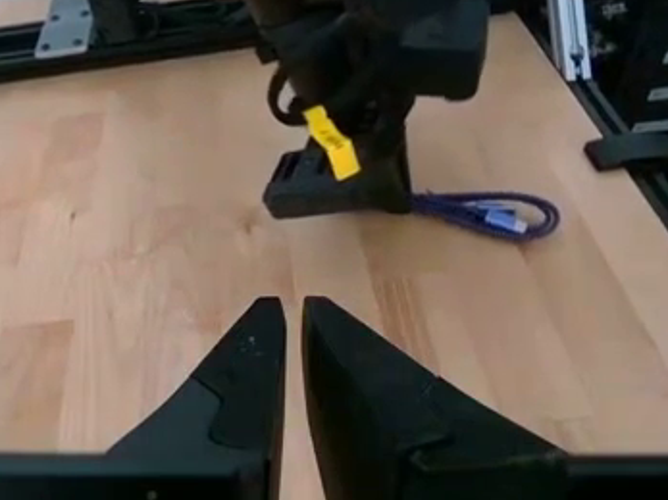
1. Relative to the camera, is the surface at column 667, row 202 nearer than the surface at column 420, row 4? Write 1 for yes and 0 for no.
0
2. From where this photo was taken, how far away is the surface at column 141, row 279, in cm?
Roughly 39.4 centimetres
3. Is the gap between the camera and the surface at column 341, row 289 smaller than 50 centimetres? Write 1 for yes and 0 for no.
1
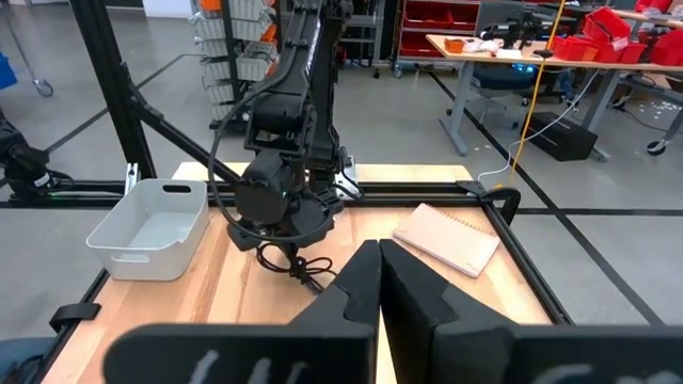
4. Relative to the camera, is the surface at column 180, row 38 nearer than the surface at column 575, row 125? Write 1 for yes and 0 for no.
0
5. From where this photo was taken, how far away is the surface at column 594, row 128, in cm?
Roughly 298.5 centimetres
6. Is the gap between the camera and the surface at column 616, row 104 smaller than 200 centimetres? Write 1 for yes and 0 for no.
0
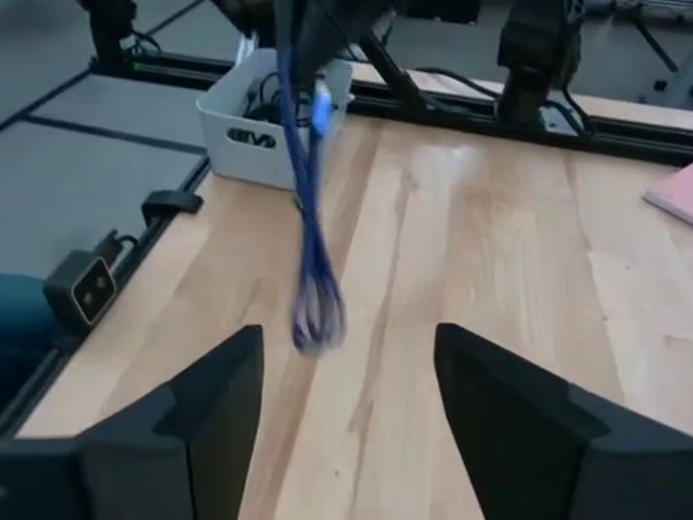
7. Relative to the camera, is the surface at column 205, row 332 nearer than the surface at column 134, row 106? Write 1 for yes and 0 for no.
1
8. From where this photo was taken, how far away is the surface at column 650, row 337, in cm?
Roughly 42.2 centimetres
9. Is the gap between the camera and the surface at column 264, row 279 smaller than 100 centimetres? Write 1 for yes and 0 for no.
1
